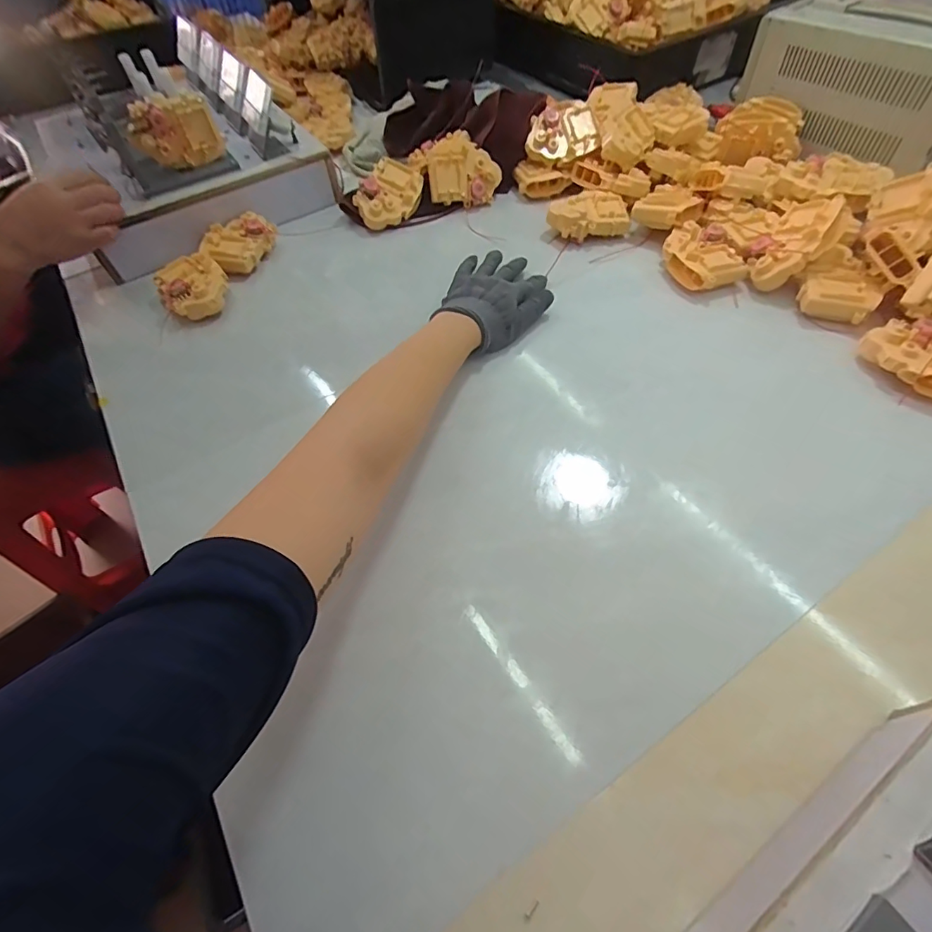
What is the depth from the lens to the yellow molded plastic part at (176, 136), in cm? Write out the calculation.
Opposite edges: (128, 138), (223, 138)
True span across the line of sight ≈ 11.6 cm
Span in the image = 223 − 128 = 95 px
Focal length ≈ 490 px
Distance = focal length × true span ÷ span in the image = 490 × 11.6 ÷ 95 = 59.8 cm
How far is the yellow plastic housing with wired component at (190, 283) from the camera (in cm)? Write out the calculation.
Opposite edges: (154, 282), (228, 282)
True span across the line of sight ≈ 8.7 cm
Span in the image = 228 − 154 = 74 px
Distance = focal length × true span ÷ span in the image = 490 × 8.7 ÷ 74 = 57.6 cm
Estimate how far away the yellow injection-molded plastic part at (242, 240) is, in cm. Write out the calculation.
Opposite edges: (262, 216), (218, 265)
True span across the line of sight ≈ 8.3 cm
Span in the image = √((262 − 218)² + (265 − 216)²) = 66 px
Distance = focal length × true span ÷ span in the image = 490 × 8.3 ÷ 66 = 61.6 cm
